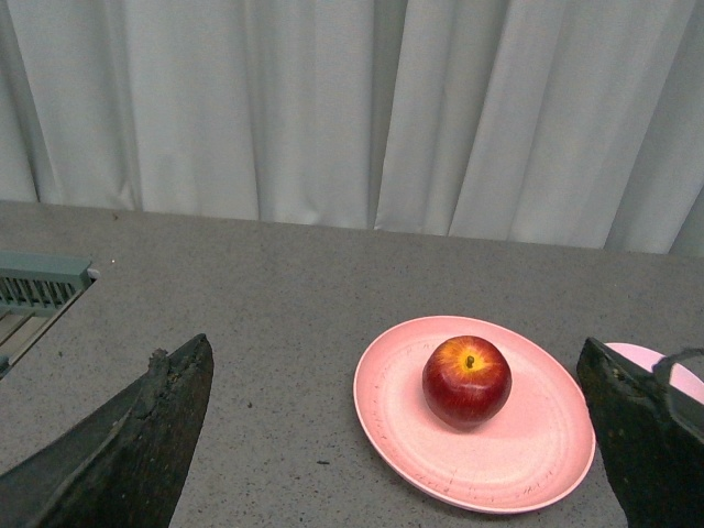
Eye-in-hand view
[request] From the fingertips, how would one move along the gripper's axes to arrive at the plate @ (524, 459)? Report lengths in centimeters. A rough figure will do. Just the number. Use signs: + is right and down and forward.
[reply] 14, 27, 17
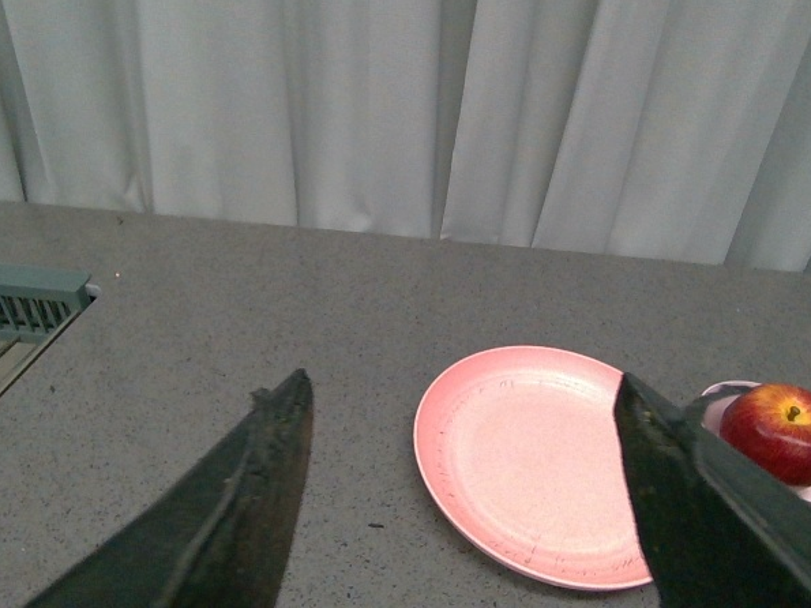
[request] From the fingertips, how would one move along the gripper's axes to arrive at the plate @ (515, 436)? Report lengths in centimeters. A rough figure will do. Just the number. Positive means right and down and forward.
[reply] 8, 27, 25
